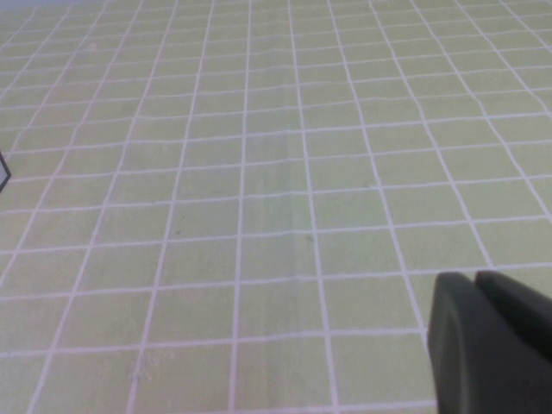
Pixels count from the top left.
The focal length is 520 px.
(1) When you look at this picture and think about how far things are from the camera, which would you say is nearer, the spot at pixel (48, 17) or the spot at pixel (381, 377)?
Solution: The spot at pixel (381, 377)
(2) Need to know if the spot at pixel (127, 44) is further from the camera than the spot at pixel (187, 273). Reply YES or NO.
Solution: YES
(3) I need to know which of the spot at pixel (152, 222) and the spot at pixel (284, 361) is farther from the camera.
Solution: The spot at pixel (152, 222)
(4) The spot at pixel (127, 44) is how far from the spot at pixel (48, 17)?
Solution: 16.6cm
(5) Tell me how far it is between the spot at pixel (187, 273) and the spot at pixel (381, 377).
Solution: 12.8cm
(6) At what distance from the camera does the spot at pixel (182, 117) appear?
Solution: 45.7cm
